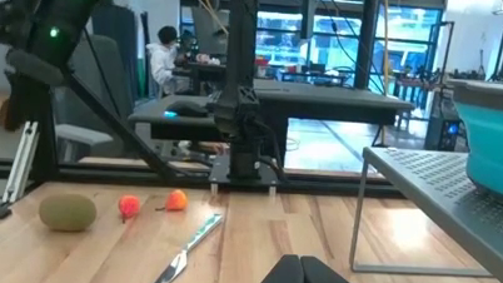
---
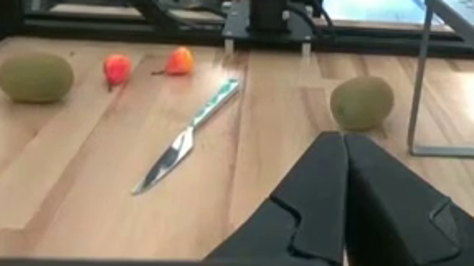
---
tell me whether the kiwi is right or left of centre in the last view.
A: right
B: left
A: right
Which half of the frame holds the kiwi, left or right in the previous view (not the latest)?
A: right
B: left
B: left
